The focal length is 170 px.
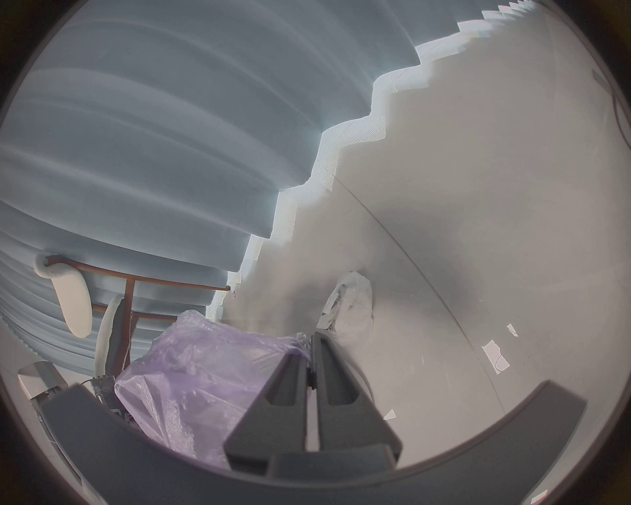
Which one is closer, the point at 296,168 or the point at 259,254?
the point at 296,168

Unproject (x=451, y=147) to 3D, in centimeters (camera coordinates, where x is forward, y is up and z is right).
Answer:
(19.3, 16.4, 21.1)

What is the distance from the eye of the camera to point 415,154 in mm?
236

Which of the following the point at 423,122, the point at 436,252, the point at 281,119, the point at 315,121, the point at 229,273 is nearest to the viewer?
the point at 436,252

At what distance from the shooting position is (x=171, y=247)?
1.318ft

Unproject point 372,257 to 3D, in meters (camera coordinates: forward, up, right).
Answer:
(0.263, -0.006, 0.090)

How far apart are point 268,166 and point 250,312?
41.6cm

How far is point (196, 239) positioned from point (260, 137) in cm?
35.2

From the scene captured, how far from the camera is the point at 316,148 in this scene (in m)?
0.372

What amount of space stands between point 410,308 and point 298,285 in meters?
0.233

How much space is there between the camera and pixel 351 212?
31.1cm

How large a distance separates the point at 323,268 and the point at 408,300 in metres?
0.166

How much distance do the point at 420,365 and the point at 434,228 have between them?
0.182 m

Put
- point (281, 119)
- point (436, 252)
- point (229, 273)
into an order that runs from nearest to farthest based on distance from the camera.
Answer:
point (436, 252), point (281, 119), point (229, 273)

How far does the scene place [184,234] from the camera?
0.421 meters

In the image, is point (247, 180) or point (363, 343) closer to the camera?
point (363, 343)

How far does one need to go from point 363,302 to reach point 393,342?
79 mm

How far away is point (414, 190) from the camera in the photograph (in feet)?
0.760

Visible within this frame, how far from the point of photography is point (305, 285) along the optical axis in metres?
0.355

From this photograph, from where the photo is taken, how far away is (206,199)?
0.324 metres

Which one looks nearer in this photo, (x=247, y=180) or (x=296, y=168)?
(x=296, y=168)

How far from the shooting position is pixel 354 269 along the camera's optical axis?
282 millimetres

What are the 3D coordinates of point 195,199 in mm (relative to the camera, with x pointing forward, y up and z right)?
(306, 113, -251)
